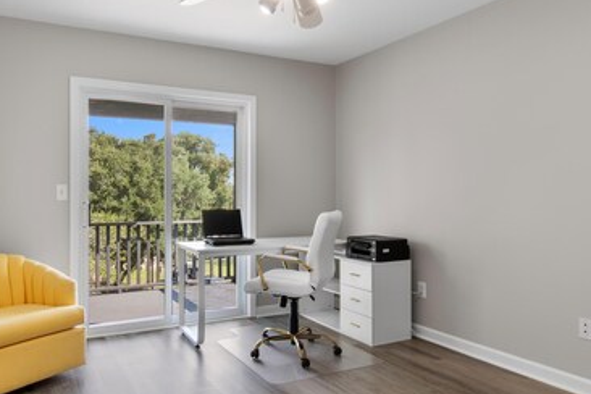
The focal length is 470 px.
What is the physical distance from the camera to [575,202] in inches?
118

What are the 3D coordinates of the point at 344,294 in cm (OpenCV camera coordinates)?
(40, 83, 401)

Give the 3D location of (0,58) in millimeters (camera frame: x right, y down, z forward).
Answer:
(-2230, -1041, 3410)

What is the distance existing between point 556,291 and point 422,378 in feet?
3.28

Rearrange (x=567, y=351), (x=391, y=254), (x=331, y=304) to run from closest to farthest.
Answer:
(x=567, y=351)
(x=391, y=254)
(x=331, y=304)

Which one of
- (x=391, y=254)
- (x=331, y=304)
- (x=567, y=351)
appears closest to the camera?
(x=567, y=351)

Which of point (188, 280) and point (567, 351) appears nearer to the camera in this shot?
point (567, 351)

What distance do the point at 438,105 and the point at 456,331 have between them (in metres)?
1.78

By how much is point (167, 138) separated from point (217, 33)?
3.28 feet

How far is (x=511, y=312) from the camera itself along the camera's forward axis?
10.9ft

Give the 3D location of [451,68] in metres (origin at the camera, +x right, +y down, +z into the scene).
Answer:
(1.19, -0.99, 3.79)

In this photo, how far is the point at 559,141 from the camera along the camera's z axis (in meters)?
3.08

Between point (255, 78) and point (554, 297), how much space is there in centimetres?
307

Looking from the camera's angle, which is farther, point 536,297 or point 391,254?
point 391,254

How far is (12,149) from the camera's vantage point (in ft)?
11.3

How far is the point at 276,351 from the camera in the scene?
11.6 feet

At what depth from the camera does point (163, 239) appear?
13.6 ft

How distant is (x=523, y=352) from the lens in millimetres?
3244

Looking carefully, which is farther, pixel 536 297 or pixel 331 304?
pixel 331 304

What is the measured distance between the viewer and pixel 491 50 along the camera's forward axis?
3.50 m

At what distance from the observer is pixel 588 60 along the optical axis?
2937 mm

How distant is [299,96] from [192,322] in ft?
8.07

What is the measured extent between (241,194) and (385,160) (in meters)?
1.39
